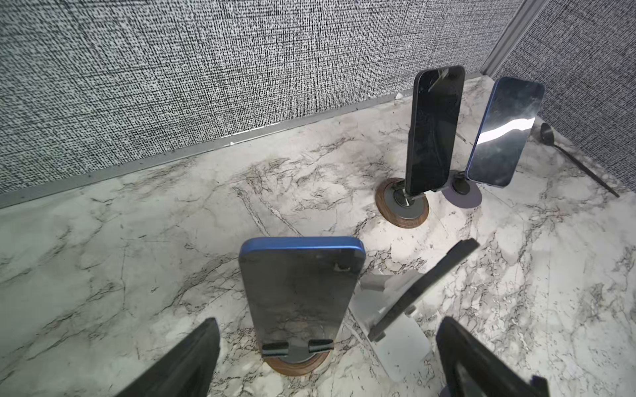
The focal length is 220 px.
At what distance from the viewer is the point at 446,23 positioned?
0.510 m

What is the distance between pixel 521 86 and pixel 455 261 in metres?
0.326

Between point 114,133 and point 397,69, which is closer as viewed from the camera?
point 114,133

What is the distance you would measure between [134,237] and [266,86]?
12.01 inches

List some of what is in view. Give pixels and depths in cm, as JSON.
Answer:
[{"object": "blue-edged phone", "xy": [297, 291], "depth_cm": 14.6}]

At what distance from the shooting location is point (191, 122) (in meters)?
0.383

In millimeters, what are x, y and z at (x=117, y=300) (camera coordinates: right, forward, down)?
(-247, 260, 106)

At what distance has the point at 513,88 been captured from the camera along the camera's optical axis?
12.75 inches

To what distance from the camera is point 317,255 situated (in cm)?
12.2

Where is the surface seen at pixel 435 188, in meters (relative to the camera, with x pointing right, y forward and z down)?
(0.159, 0.328, -0.021)

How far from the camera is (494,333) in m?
0.303

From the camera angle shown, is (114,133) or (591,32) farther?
(591,32)

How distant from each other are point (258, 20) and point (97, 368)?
446mm

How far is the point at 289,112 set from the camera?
46.9cm

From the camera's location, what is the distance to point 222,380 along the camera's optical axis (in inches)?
9.39

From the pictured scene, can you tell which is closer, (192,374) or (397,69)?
(192,374)

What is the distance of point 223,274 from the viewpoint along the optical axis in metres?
0.290

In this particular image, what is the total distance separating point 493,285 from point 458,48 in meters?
0.568
